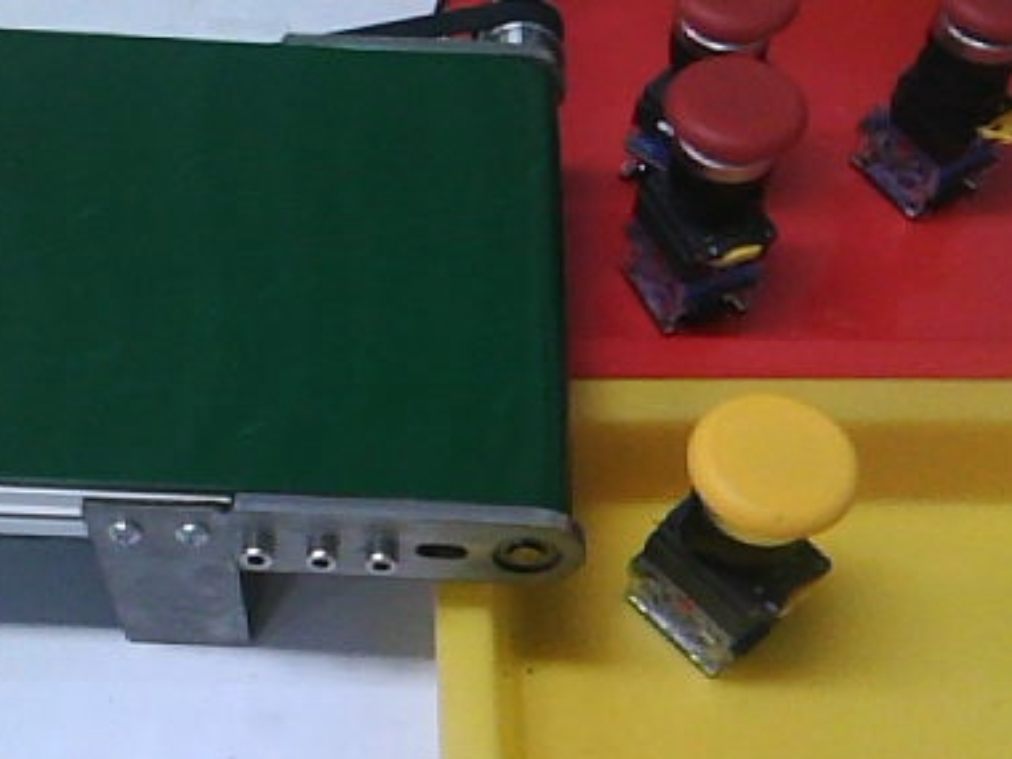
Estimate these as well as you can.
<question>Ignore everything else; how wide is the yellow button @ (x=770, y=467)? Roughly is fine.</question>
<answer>About 0.04 metres.</answer>
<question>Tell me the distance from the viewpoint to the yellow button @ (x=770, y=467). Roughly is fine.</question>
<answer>About 0.29 metres.</answer>
